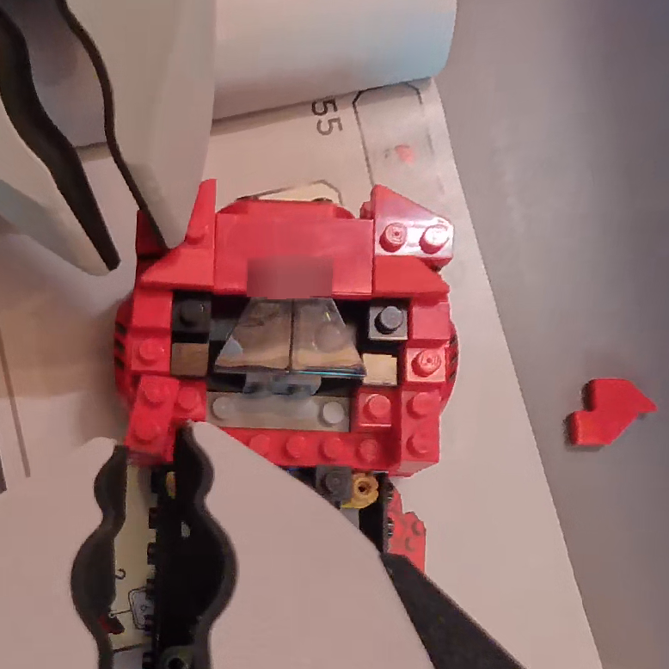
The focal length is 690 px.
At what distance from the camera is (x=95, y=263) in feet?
0.450

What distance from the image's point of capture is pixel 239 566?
0.088 m

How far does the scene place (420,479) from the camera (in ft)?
0.570

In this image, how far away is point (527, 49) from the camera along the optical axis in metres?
0.218

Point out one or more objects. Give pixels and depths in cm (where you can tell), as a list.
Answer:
- booklet [319,26]: 18.3 cm
- car [274,240]

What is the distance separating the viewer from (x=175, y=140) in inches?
5.04

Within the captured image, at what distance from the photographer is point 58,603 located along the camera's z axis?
76mm
